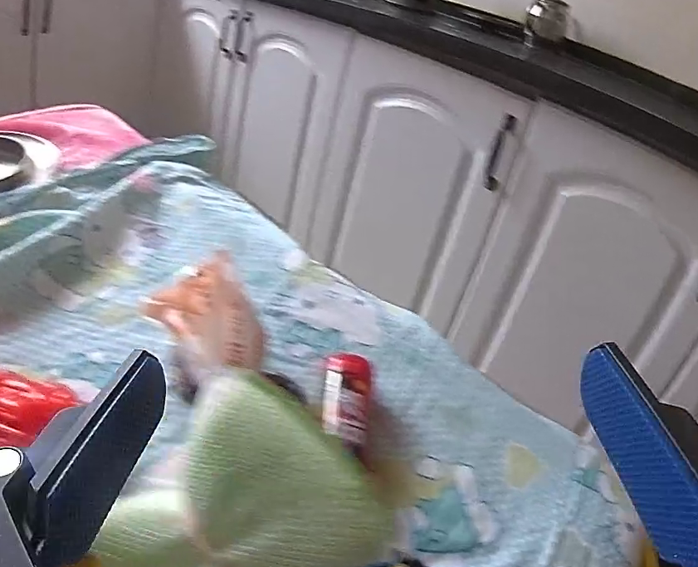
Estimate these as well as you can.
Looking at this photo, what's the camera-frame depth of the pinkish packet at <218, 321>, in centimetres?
27.9
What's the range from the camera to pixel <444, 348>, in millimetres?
389
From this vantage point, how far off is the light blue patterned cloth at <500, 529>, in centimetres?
26.6
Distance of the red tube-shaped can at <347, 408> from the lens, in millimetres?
294
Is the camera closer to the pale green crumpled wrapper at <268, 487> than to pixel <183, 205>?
Yes
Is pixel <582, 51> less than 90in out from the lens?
Yes
